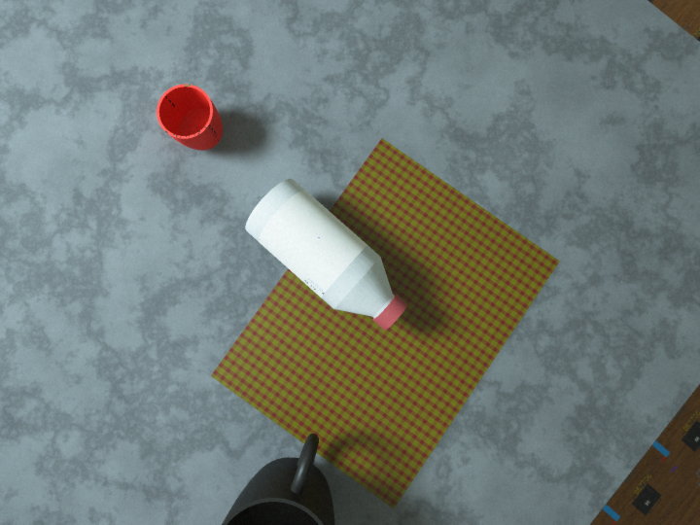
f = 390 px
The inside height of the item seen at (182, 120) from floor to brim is 3.4 centimetres.
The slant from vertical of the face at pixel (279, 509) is 90 deg.
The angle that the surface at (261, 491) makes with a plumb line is 1 deg.
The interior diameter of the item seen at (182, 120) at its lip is 4.3 centimetres.
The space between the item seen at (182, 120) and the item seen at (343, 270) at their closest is 8.3 centimetres.
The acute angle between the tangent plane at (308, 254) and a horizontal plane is 19 deg.
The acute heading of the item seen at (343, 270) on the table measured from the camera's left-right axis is 42 deg.
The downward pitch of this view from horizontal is 86 deg.
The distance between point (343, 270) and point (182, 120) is 21.7 centimetres.
